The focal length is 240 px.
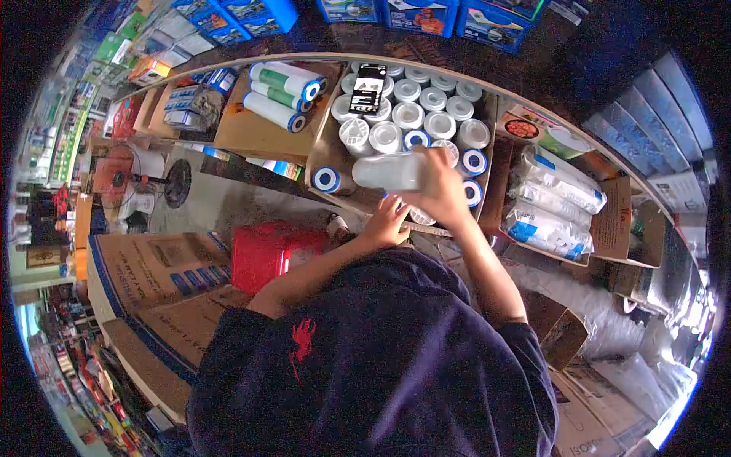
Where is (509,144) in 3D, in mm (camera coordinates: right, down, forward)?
(348, -223, 461)

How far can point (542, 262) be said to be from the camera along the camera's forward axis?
1.242m

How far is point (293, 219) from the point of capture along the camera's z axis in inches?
51.60

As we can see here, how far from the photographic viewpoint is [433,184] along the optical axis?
0.983 ft

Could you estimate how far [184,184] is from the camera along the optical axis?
1470mm

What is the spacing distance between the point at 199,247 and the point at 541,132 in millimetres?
1622

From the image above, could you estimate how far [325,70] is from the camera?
52.1 centimetres

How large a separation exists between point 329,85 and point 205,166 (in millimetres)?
1410

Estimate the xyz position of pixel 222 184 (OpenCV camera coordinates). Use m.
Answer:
(-1.011, -0.363, 1.396)

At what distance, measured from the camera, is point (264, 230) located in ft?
4.311

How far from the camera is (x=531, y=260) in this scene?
1.252 metres

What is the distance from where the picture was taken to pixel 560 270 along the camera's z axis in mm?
1280

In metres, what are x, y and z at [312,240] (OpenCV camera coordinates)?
(-0.282, 0.021, 1.209)

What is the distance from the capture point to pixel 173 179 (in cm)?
149.2
